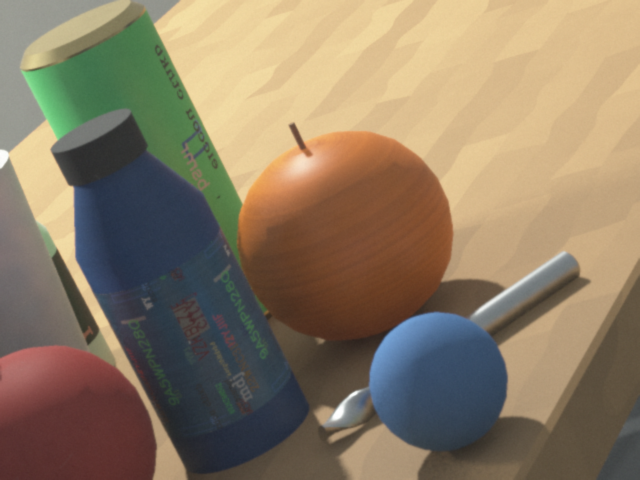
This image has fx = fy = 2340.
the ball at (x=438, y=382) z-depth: 70.3 centimetres
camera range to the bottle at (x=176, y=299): 77.5 centimetres
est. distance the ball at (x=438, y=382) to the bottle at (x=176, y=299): 11.2 centimetres
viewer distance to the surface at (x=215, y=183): 89.9 centimetres
